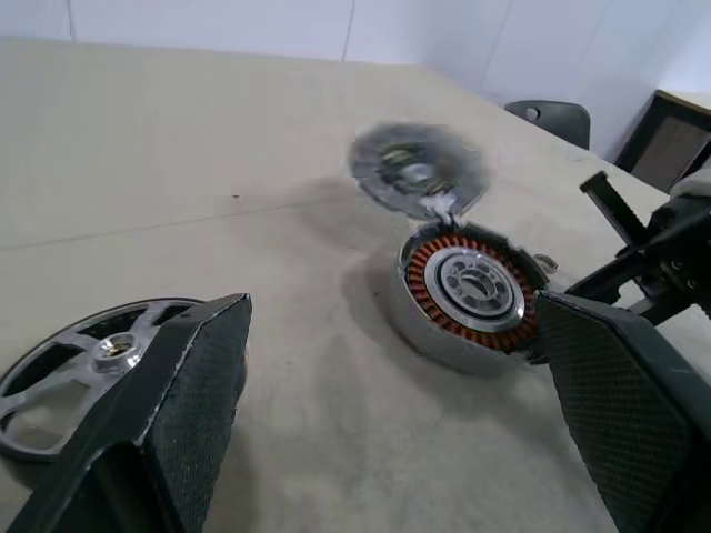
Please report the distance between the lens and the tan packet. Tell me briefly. I can't answer that: there isn't a tan packet in the photo.
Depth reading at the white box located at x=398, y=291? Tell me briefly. I don't see any white box in this image.
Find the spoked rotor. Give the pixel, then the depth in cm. x=78, y=368, 15.4 cm
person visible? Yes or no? no
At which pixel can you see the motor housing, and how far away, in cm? x=467, y=291, 24.0 cm
